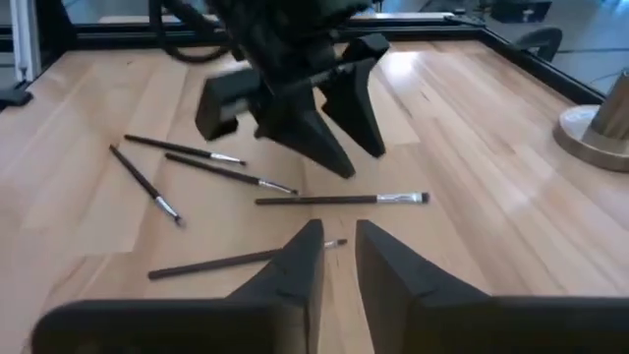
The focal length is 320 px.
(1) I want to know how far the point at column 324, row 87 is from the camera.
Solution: Around 0.281 meters.
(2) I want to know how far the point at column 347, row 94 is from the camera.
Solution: Around 0.269 meters.
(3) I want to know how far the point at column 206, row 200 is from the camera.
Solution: Around 0.273 meters.
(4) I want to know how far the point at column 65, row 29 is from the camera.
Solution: Around 0.481 meters.
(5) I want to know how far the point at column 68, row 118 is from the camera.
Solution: Around 0.357 meters.
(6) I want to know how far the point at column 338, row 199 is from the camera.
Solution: Around 0.277 meters.
